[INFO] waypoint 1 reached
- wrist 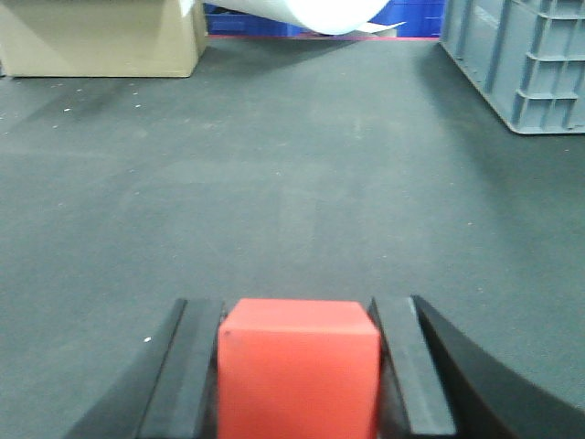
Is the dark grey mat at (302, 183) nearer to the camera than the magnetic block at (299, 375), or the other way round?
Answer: the magnetic block
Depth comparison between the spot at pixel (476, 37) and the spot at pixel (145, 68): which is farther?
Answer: the spot at pixel (145, 68)
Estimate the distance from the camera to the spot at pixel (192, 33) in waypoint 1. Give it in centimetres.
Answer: roughly 115.4 centimetres
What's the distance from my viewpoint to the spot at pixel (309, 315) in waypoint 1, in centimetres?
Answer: roughly 9.8 centimetres
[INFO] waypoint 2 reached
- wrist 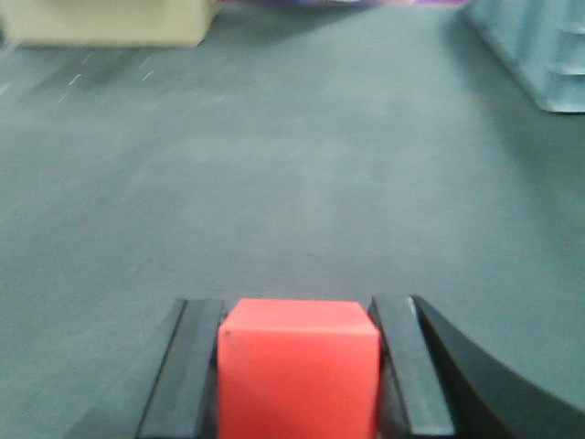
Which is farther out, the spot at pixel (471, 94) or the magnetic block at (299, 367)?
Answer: the spot at pixel (471, 94)
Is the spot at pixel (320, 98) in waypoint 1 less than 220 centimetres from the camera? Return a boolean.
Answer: true
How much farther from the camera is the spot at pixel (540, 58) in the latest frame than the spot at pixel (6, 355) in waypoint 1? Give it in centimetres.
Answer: 29.5 centimetres
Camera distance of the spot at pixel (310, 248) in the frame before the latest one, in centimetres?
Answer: roughly 56.5 centimetres
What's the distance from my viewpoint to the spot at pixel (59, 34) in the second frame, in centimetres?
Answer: roughly 102.5 centimetres
